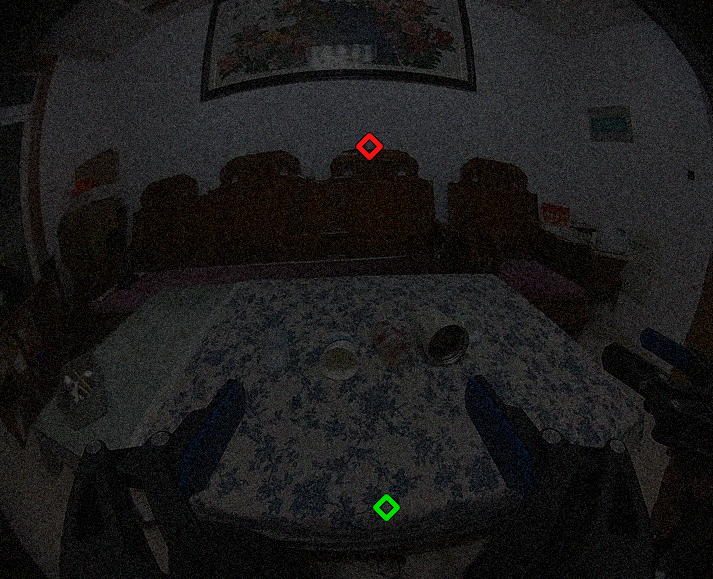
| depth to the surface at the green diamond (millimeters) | 264 |
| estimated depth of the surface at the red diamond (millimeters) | 1446 |
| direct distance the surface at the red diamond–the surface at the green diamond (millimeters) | 1672 |
